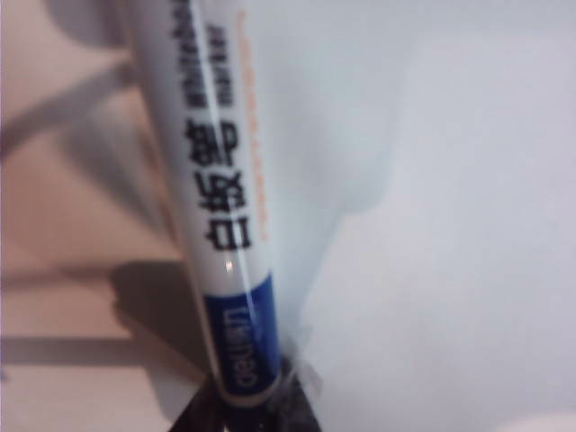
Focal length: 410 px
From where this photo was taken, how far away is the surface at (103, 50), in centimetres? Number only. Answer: 6.3
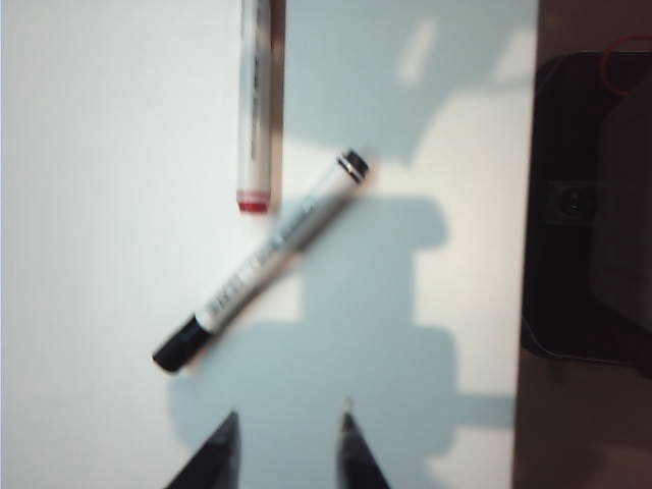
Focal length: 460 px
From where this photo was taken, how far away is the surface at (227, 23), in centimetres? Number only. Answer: 23.9
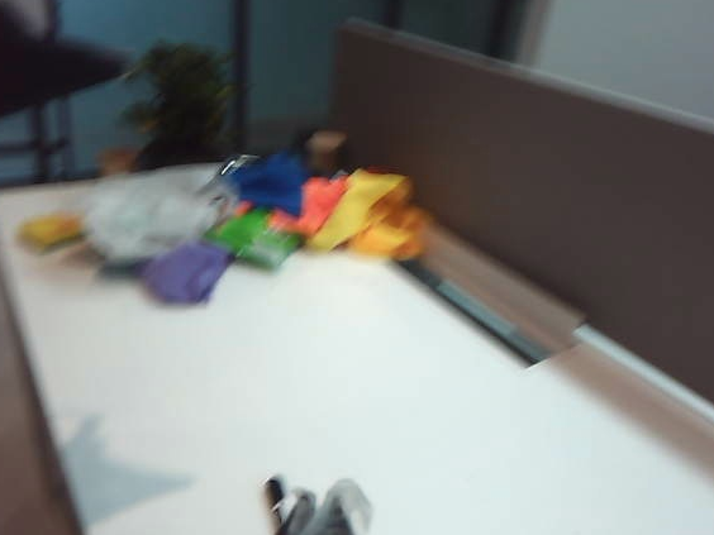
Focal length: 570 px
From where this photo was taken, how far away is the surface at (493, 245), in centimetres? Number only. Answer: 97.8
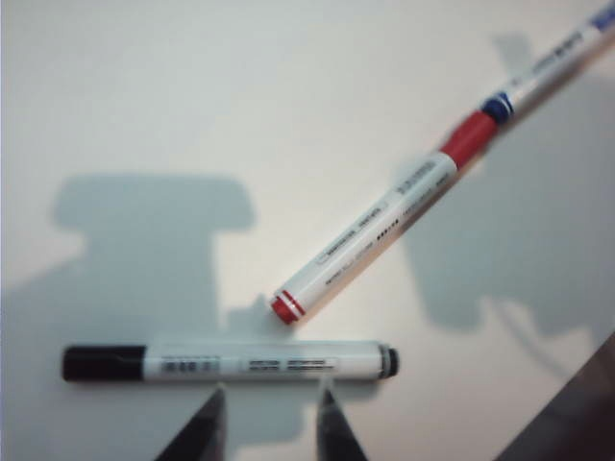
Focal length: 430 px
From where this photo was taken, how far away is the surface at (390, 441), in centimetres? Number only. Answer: 21.4
